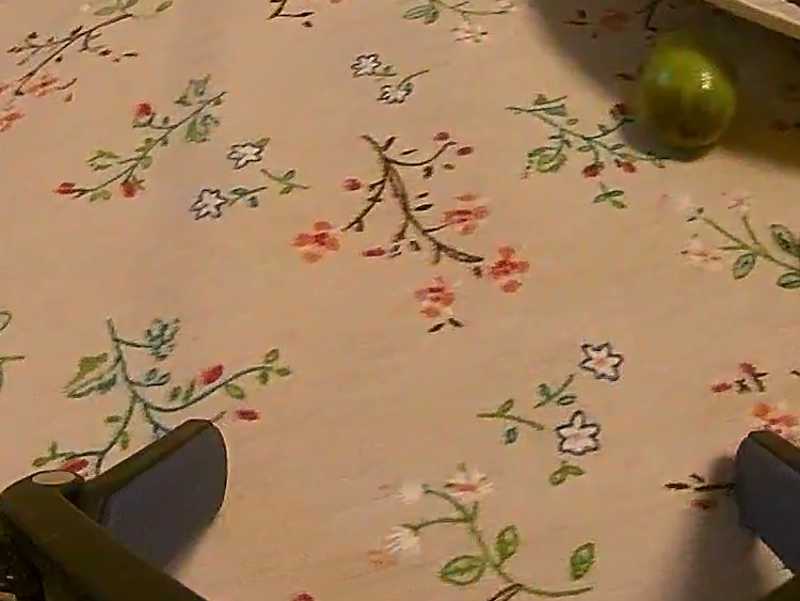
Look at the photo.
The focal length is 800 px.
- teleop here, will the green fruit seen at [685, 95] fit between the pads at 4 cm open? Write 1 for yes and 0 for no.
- 1
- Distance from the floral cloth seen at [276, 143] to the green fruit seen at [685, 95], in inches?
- 4.2 in.
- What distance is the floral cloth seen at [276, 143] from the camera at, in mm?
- 204 mm.
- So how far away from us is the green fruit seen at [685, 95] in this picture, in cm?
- 19.5 cm.
